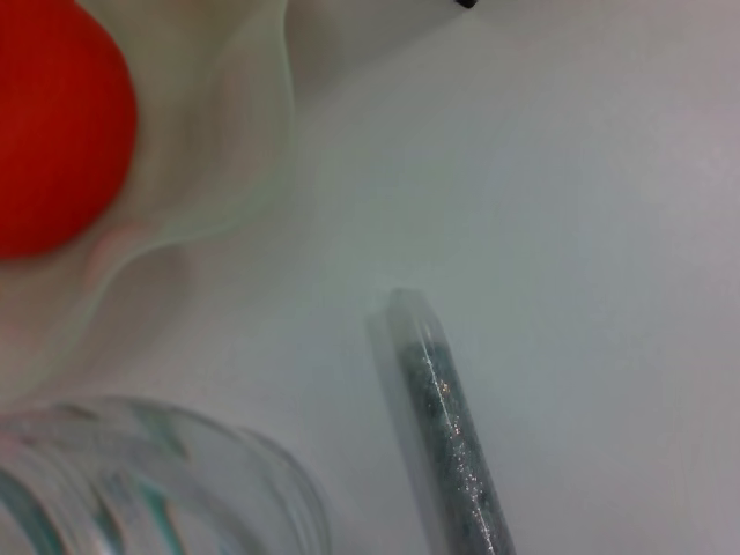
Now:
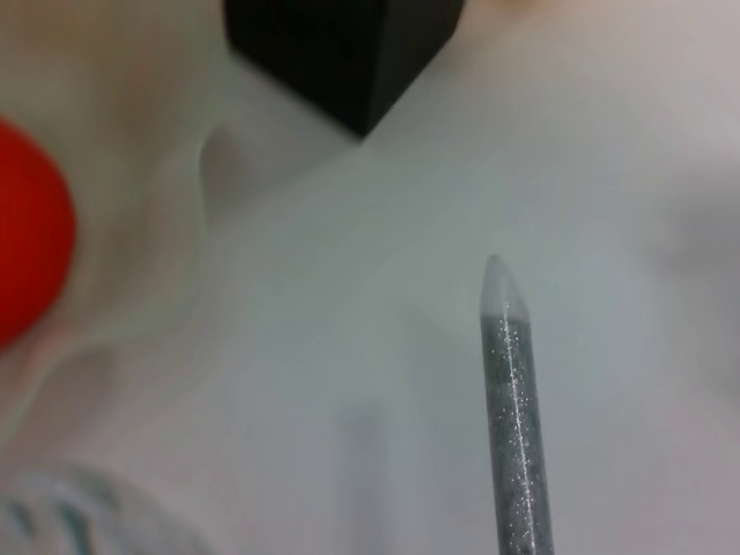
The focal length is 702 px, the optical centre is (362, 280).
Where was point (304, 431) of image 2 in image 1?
[420, 335]
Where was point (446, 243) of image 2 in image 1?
[599, 105]
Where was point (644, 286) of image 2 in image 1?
out of view
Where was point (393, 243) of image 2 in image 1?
[530, 106]
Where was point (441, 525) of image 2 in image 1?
[585, 450]
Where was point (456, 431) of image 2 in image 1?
[605, 340]
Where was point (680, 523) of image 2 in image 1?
out of view
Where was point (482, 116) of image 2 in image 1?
out of view
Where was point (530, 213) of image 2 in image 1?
[708, 66]
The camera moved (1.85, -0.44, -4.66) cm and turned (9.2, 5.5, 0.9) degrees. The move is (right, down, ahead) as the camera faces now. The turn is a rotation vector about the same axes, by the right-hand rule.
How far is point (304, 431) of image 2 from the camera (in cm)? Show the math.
In image 1: (420, 335)
Lens distortion: small
Corrected for the turn = (420, 335) rotated by (-9.2, -5.5, -0.9) degrees = (355, 450)
Disparity in x = 355 − 304 = 51 px
Pixels from centre = 355 − 362 = -7 px
Depth = (focal length × move right − pixels from centre × move ahead) / disparity = (702 × 1.85 − (-7) × (-4.66)) / 51 = (1298.7 − 32.62) / 51 = 1266.08 / 51 = 24.8 cm
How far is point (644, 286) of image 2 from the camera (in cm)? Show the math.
In image 1: out of view, so can't triangulate
Estimated depth ≈ 29.1 cm
